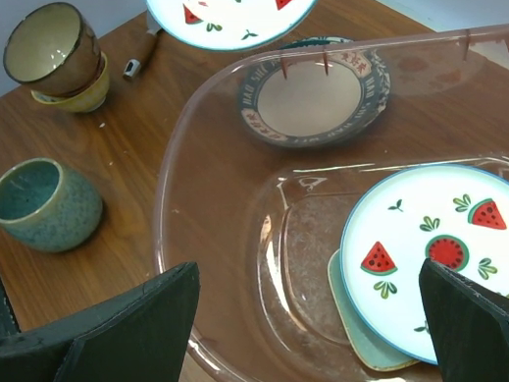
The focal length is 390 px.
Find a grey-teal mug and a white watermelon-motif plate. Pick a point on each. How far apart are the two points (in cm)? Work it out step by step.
Grey-teal mug: at (45, 204), depth: about 42.5 cm
White watermelon-motif plate: at (457, 216), depth: about 39.5 cm
Difference in the image plane: about 44.6 cm
Depth difference = 42.5 - 39.5 = 3.0 cm
Total distance = sqrt(difference in the image plane^2 + depth difference^2) = sqrt(44.6^2 + 3.0^2) = 44.7 cm
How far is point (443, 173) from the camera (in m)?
0.41
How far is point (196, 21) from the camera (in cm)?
40.0
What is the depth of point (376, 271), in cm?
38.1
